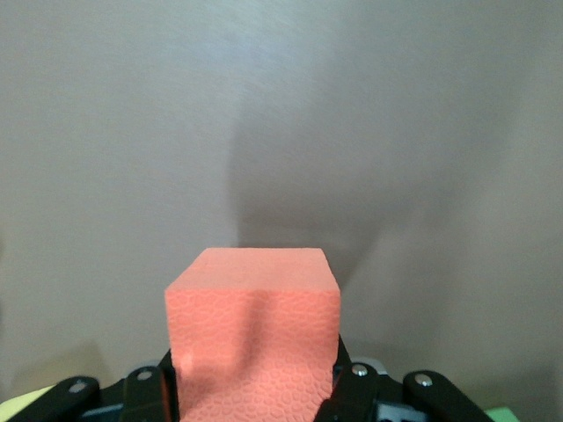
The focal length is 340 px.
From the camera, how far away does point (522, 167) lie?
187 millimetres

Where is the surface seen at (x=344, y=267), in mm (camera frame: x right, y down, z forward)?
(37, 33, 205)

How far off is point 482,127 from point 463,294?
0.321ft

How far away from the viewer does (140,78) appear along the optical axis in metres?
0.19

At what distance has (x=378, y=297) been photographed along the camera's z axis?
208 millimetres

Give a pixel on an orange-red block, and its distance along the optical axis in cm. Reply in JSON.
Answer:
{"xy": [252, 326], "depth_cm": 11.2}

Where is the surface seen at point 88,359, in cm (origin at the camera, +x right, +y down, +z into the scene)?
(-13.2, 9.9, 22.8)

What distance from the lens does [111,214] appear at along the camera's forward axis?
206mm

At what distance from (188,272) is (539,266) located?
198mm

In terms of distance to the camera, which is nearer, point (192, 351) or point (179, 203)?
point (192, 351)

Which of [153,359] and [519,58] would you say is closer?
[519,58]

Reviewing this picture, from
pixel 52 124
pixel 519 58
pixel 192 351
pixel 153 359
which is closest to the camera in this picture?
pixel 192 351

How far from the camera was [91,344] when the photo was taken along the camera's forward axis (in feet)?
0.74

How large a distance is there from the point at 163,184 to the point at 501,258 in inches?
8.02

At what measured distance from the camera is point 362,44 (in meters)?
0.18

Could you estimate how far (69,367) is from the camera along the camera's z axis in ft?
0.75

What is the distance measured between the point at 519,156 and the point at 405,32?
0.09 metres

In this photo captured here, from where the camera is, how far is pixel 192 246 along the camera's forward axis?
0.680 feet
